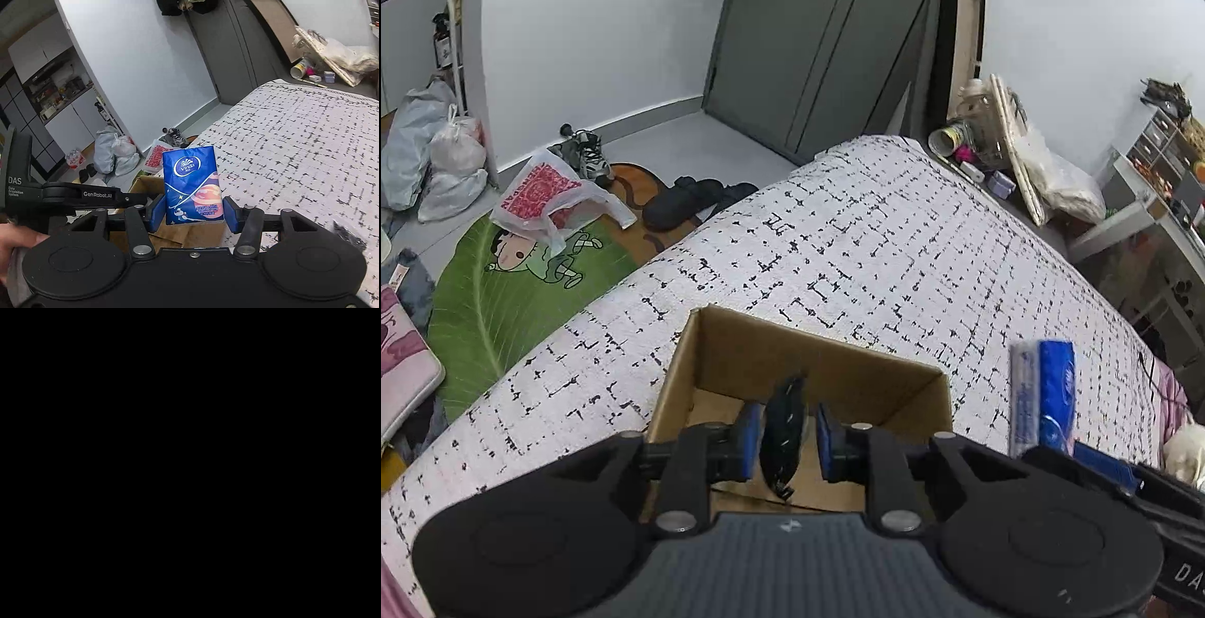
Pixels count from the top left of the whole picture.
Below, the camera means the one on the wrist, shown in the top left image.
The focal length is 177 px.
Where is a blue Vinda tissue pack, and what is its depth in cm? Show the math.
Position in the image: (192, 187)
Edge pixels: (164, 188), (219, 183)
Size in pixels = sqrt((219 - 164)**2 + (188 - 183)**2) = 55 px
Physical size ~ 4.4 cm
Distance from the camera = focal length * physical size / size in pixels = 177 * 4.4 / 55 = 14.2 cm
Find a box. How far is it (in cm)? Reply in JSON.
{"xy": [147, 187], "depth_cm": 33.3}
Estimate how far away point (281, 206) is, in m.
0.258
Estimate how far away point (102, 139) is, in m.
1.407
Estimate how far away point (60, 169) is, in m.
2.312
